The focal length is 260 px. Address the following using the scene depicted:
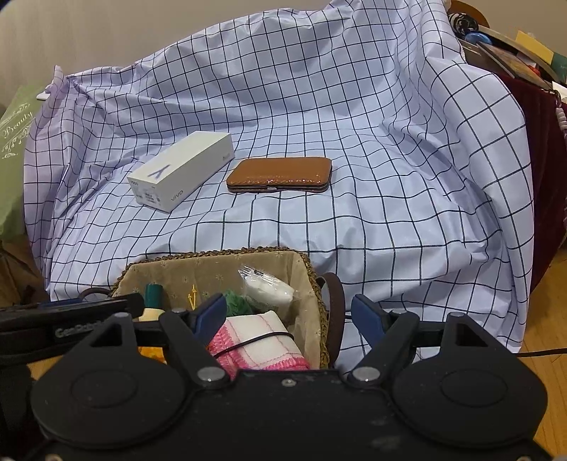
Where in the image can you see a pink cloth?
(259, 342)

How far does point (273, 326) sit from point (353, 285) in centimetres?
11.6

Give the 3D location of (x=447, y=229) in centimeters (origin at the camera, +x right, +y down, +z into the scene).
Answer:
(18.9, -0.5, 28.1)

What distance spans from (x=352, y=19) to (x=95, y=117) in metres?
0.659

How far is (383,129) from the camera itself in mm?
477

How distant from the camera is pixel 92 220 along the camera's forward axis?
0.383m

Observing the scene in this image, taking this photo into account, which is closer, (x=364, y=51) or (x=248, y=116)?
(x=364, y=51)

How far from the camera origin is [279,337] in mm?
209

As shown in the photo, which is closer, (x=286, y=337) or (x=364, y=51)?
(x=286, y=337)

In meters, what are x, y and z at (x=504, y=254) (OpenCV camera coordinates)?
(0.272, 0.026, 0.256)

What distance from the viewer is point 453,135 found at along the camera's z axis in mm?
296

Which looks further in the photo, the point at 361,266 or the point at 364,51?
the point at 364,51

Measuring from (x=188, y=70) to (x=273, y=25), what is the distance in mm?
216

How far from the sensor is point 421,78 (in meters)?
0.312

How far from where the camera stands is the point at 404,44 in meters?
0.408

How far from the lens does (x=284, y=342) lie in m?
0.205

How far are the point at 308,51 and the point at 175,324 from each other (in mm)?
592

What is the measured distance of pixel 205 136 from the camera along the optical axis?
1.488ft
